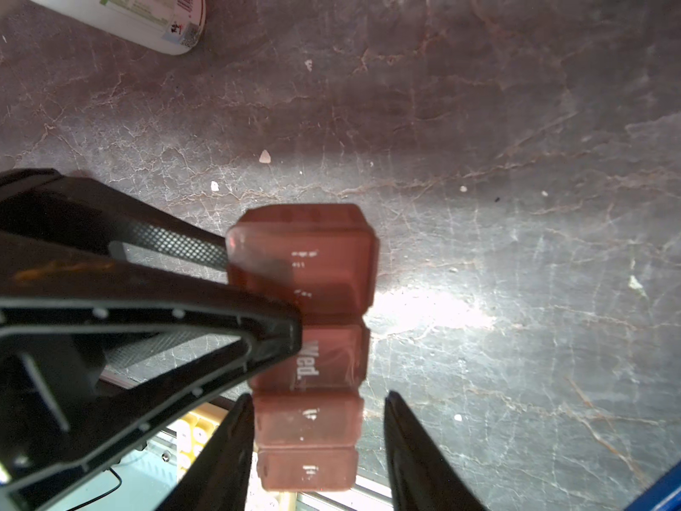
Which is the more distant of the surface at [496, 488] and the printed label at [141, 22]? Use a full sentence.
Of the surface at [496, 488] and the printed label at [141, 22], the more distant from the viewpoint is the surface at [496, 488].
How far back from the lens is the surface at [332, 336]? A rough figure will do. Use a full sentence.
From the viewpoint of this photo, the surface at [332, 336] is 9 centimeters away.
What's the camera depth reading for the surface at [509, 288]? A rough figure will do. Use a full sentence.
The distance from the camera to the surface at [509, 288] is 18 centimeters.
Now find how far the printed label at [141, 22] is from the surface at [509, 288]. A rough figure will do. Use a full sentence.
Taking depth into account, the surface at [509, 288] and the printed label at [141, 22] are 25 centimeters apart.
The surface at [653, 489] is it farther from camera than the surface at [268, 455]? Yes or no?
Yes.
